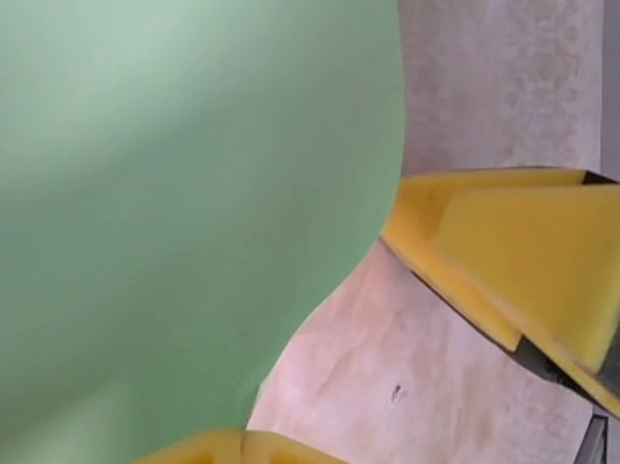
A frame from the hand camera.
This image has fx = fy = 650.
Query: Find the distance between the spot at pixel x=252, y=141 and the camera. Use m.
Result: ~0.146 metres
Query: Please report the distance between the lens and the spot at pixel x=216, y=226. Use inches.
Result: ~5.4 inches
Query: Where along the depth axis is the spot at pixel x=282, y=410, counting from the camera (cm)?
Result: ~16.7 centimetres
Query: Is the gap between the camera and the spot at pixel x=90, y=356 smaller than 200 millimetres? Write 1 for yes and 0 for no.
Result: 1
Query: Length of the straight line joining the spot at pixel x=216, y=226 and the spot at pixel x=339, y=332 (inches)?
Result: ~2.7 inches
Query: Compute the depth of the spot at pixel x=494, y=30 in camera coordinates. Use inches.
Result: ~12.0 inches
